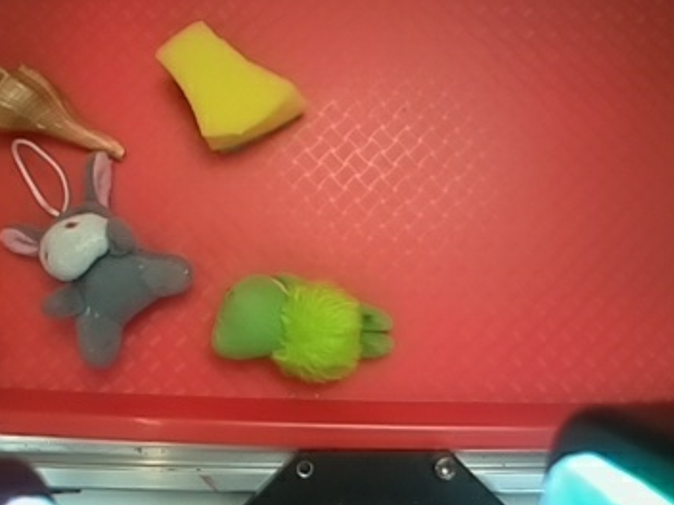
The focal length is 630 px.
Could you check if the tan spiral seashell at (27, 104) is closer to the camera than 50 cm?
Yes.

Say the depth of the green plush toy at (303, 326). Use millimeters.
Approx. 257 mm.

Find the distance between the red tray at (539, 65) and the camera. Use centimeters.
Approx. 30.0 cm.

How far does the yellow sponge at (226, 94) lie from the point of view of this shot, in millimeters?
Approx. 273 mm.

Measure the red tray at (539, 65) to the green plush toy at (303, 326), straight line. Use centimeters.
Approx. 16.8 cm.

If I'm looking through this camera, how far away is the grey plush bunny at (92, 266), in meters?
Approx. 0.263 m.

